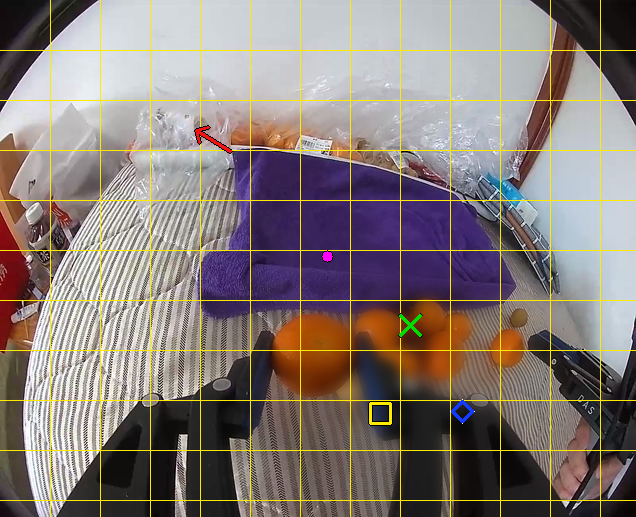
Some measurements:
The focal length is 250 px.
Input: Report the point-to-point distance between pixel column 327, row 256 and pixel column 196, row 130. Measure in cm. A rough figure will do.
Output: 23 cm
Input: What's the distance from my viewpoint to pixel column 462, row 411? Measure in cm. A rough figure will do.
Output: 6 cm
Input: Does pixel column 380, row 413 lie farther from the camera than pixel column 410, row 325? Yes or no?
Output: no
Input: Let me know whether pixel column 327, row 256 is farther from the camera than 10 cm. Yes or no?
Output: yes
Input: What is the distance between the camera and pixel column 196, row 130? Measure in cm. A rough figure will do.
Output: 24 cm
